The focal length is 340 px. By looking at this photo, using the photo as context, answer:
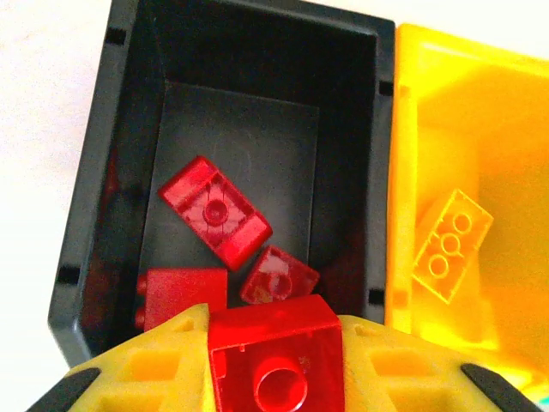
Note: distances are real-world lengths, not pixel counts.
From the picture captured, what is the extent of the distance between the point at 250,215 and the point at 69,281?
3.61 inches

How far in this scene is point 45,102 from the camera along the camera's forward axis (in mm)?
193

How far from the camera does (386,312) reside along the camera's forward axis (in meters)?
0.133

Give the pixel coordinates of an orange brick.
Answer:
[452, 245]

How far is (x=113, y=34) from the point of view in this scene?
0.419 ft

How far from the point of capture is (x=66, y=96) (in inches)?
7.69

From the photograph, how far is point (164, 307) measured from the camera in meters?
0.158

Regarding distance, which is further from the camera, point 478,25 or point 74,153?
point 478,25

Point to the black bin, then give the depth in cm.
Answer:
(258, 51), 17.1 cm

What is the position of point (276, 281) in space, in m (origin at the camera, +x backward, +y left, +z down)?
(-0.180, -0.001, 0.041)

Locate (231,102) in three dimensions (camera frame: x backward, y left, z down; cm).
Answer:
(-21.1, 2.7, -6.4)

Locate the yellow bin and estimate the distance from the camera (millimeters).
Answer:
[480,103], 196 millimeters

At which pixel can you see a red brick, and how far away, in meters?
(274, 360), 0.076 meters

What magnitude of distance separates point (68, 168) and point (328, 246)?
0.152 m

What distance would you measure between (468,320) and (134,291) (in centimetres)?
21.0

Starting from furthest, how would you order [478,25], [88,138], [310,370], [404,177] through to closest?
[478,25] > [404,177] > [88,138] > [310,370]

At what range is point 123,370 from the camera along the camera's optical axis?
0.210 ft

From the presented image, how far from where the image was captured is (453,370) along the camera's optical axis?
6.1cm

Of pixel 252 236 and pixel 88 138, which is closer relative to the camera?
pixel 88 138

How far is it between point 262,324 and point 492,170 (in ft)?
0.707

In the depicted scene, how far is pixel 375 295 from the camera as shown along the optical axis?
13.2 centimetres
